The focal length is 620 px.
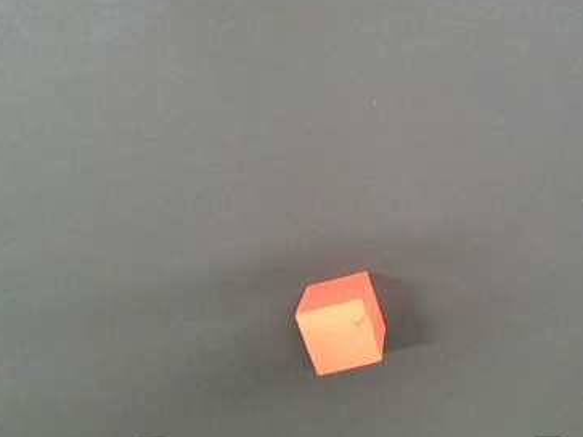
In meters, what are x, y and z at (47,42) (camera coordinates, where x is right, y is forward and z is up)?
(-0.205, 0.567, 0.150)

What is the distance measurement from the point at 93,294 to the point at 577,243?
460 millimetres

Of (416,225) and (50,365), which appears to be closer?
(416,225)

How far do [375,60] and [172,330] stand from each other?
0.324 metres

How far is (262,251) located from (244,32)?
0.193 metres

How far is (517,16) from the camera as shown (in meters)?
0.483

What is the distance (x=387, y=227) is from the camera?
55.6 centimetres

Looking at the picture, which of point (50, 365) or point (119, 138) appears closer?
point (119, 138)

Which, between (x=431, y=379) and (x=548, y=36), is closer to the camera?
(x=548, y=36)

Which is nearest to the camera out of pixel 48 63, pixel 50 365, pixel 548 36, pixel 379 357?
pixel 548 36

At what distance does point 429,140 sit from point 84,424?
468 mm

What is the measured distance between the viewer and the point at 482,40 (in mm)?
494

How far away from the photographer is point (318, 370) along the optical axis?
1.795 ft

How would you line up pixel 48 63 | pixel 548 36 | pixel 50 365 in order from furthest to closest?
1. pixel 50 365
2. pixel 48 63
3. pixel 548 36

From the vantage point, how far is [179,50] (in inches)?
21.50

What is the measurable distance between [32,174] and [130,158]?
9.6cm

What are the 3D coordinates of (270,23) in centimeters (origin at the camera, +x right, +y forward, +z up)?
(-1.6, 52.4, 16.1)

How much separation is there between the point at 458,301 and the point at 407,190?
0.117 metres

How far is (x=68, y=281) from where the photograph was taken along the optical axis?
0.635 m

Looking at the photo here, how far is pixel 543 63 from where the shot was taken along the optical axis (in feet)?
1.605

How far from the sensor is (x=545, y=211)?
52.3 centimetres

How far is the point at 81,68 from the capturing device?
568 mm

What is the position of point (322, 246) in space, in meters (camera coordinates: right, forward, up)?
(0.029, 0.573, -0.026)
